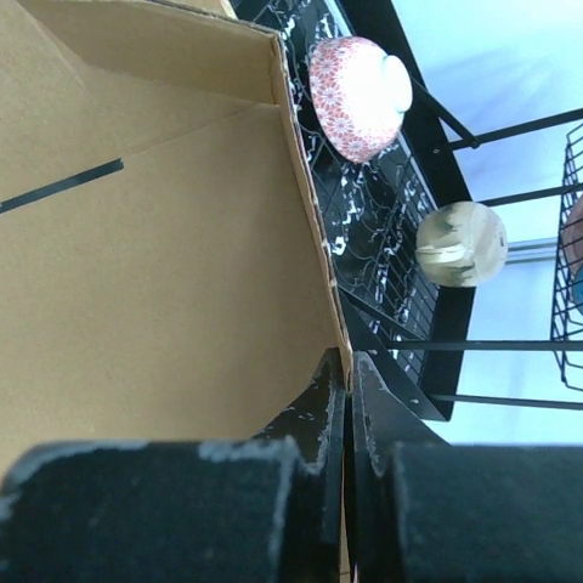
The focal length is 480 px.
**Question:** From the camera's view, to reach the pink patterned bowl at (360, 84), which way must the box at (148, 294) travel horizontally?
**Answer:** right

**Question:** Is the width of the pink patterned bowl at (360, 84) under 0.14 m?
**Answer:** yes

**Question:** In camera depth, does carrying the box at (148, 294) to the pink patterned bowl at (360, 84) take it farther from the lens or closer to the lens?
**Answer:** farther

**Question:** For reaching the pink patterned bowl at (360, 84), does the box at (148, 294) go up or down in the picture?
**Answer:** up

